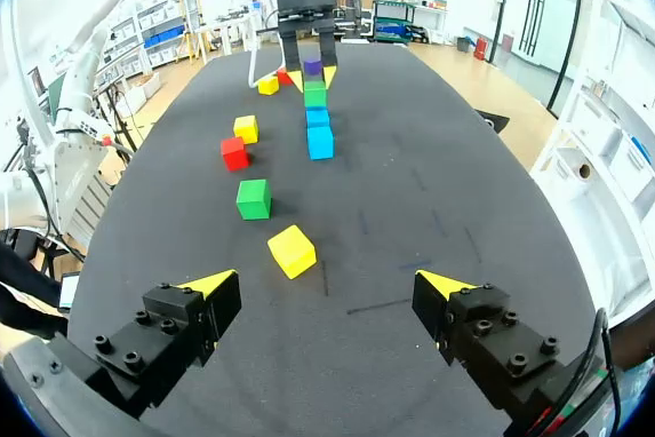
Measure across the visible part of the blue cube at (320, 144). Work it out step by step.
Physical size ≈ 4.0 cm
Edge pixels: (320, 127), (320, 158)
Apparent size = 158 − 127 = 31 px
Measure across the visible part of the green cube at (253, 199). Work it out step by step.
Physical size ≈ 4.1 cm
Edge pixels: (253, 180), (253, 219)
Apparent size = 219 − 180 = 39 px
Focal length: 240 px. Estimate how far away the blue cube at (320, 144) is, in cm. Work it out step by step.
Depth = focal length × physical size / apparent size = 240 × 4.0 / 31 = 31.0 cm
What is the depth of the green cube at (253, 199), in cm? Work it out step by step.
Depth = focal length × physical size / apparent size = 240 × 4.1 / 39 = 25.2 cm
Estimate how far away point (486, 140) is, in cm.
35.2
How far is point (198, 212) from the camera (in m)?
0.254
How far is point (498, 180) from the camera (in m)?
0.289
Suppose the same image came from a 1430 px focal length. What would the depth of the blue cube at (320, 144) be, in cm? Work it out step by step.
Depth = focal length × physical size / apparent size = 1430 × 4.0 / 31 = 184.5 cm
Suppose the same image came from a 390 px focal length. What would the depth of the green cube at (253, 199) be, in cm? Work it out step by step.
Depth = focal length × physical size / apparent size = 390 × 4.1 / 39 = 41.0 cm
